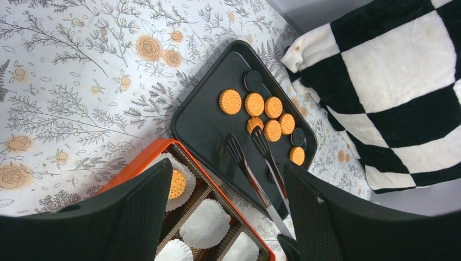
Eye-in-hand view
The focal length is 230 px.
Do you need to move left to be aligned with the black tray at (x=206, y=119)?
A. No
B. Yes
B

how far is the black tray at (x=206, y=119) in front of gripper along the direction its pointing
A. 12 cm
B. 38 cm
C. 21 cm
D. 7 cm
C

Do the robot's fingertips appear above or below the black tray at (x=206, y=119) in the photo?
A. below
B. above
A

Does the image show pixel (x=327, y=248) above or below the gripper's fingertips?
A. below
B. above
A

